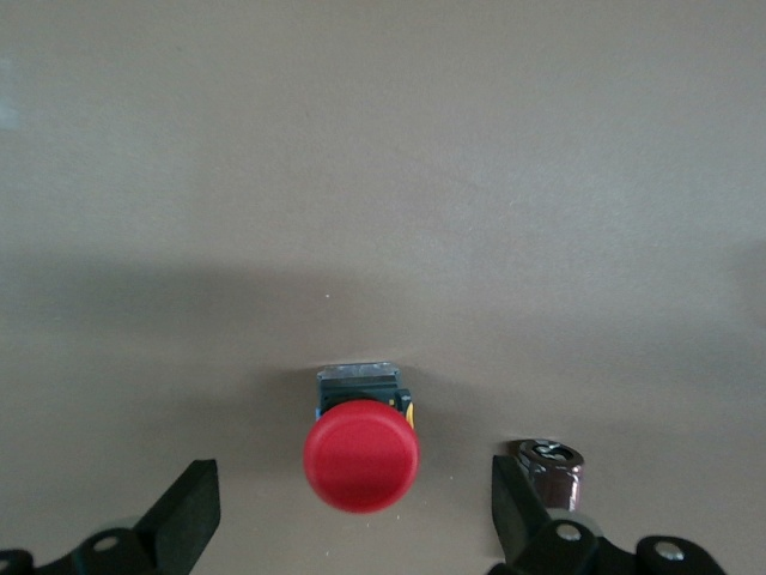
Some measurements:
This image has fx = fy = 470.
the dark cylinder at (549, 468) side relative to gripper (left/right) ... right
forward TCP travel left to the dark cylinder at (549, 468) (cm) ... 4.3
